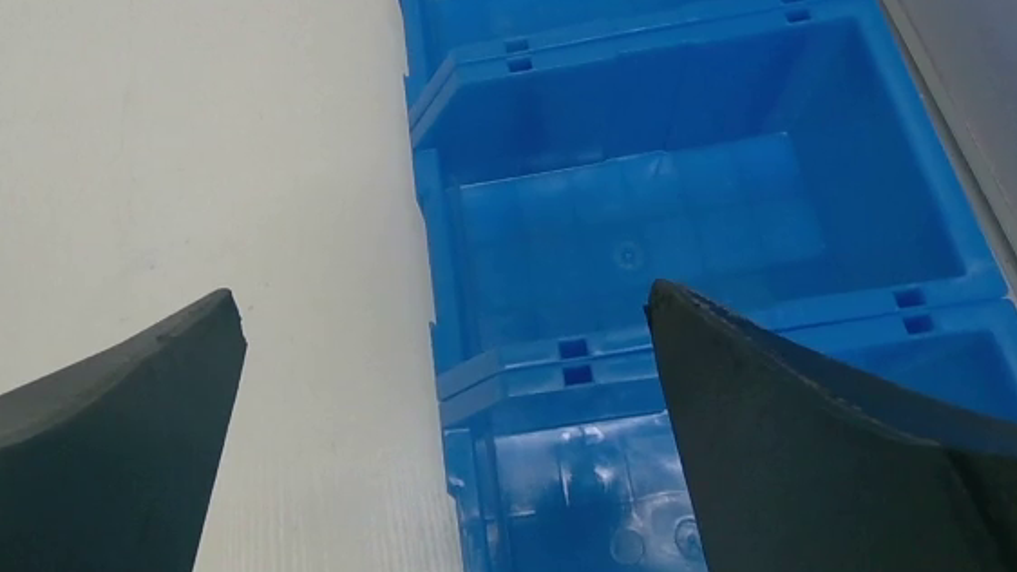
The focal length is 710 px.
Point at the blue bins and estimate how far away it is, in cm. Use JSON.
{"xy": [446, 295], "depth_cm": 36.5}
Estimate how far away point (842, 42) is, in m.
0.343
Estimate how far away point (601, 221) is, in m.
0.421
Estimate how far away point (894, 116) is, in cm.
31.3
